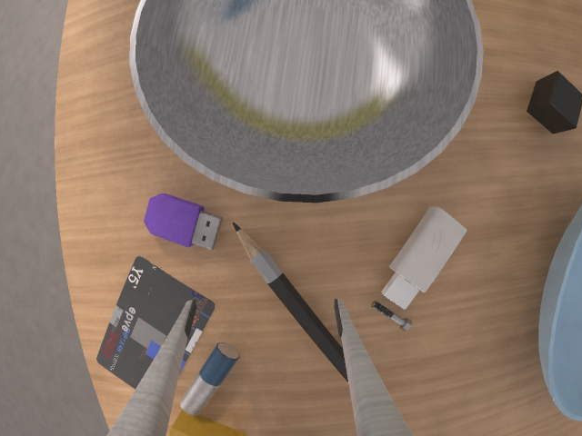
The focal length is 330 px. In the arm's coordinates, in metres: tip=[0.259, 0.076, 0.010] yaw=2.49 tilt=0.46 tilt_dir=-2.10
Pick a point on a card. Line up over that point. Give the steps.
Card: pixel (148, 321)
Where the gripper would land: (270, 287)
Error right in the picture ≈ -0.074 m
Error up in the picture ≈ -0.022 m
Picture right, in the arm's axes = (cos(yaw), sin(yaw)) = (cos(2.49), sin(2.49)) = (-0.795, 0.606)
Picture up, in the arm's axes = (-sin(yaw), cos(yaw)) = (-0.606, -0.795)
Move = error right · picture right + error up · picture up = -0.074 · (-0.795, 0.606) + (-0.022) · (-0.606, -0.795) = (0.072, -0.027) m
Target = tip + move = (0.259, 0.076) + (0.072, -0.027) = (0.331, 0.049) m
Distance to move = √(0.072² + (-0.027)²) = 0.077 m
Lined up before the move (within 0.02 m)? 0.077 ≥ 0.02, so no
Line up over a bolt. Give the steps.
Bolt: pixel (393, 316)
Where the gripper would land: (270, 287)
Error right in the picture ≈ 0.064 m
Error up in the picture ≈ -0.016 m
Picture right, in the arm's axes = (cos(yaw), sin(yaw)) = (cos(2.49), sin(2.49)) = (-0.795, 0.606)
Picture up, in the arm's axes = (-sin(yaw), cos(yaw)) = (-0.606, -0.795)
Move = error right · picture right + error up · picture up = 0.064 · (-0.795, 0.606) + (-0.016) · (-0.606, -0.795) = (-0.041, 0.052) m
Target = tip + move = (0.259, 0.076) + (-0.041, 0.052) = (0.218, 0.128) m
Distance to move = √((-0.041)² + 0.052²) = 0.066 m
Lined up before the move (within 0.02 m)? 0.066 ≥ 0.02, so no
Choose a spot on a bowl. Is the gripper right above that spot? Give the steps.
Bowl: pixel (306, 89)
Where the gripper would land: (270, 287)
Error right in the picture ≈ 0.020 m
Error up in the picture ≈ 0.104 m
Picture right, in the arm's axes = (cos(yaw), sin(yaw)) = (cos(2.49), sin(2.49)) = (-0.795, 0.606)
Picture up, in the arm's axes = (-sin(yaw), cos(yaw)) = (-0.606, -0.795)
Move = error right · picture right + error up · picture up = 0.020 · (-0.795, 0.606) + 0.104 · (-0.606, -0.795) = (-0.079, -0.071) m
Target = tip + move = (0.259, 0.076) + (-0.079, -0.071) = (0.180, 0.005) m
Distance to move = √((-0.079)² + (-0.071)²) = 0.106 m
Lined up (within 0.02 m)? 0.106 ≥ 0.02, so no
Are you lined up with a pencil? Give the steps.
Pencil: pixel (294, 302)
Where the gripper would land: (270, 287)
Error right in the picture ≈ 0.011 m
Error up in the picture ≈ -0.005 m
Picture right, in the arm's axes = (cos(yaw), sin(yaw)) = (cos(2.49), sin(2.49)) = (-0.795, 0.606)
Picture up, in the arm's axes = (-sin(yaw), cos(yaw)) = (-0.606, -0.795)
Move = error right · picture right + error up · picture up = 0.011 · (-0.795, 0.606) + (-0.005) · (-0.606, -0.795) = (-0.006, 0.011) m
Target = tip + move = (0.259, 0.076) + (-0.006, 0.011) = (0.253, 0.087) m
Distance to move = √((-0.006)² + 0.011²) = 0.013 m
Lined up (within 0.02 m)? 0.013 < 0.02, so yes
